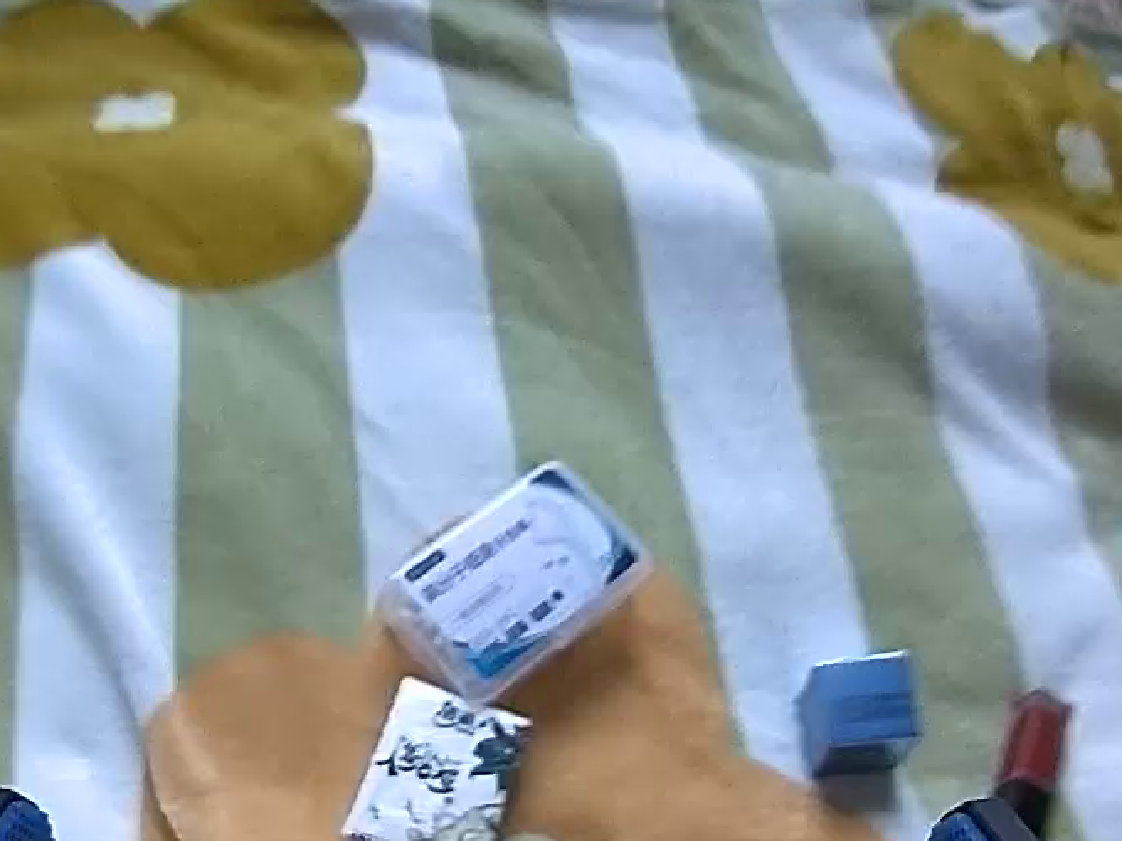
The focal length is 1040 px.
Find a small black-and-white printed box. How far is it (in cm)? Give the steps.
Pixel: (434, 799)
Edges: (368, 760), (507, 812)
Apparent span = √((507 − 368)² + (812 − 760)²) = 148 px
Real span ≈ 4.9 cm
Depth = focal length × real span ÷ apparent span = 1040 × 4.9 ÷ 148 = 34.4 cm
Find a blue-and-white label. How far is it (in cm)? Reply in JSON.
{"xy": [513, 581], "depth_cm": 36.8}
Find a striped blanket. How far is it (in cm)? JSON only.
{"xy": [157, 488], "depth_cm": 39.2}
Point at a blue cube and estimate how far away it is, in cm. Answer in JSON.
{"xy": [862, 715], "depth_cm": 35.8}
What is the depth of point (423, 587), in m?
0.36
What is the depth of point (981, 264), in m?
0.47
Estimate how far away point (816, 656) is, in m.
0.40
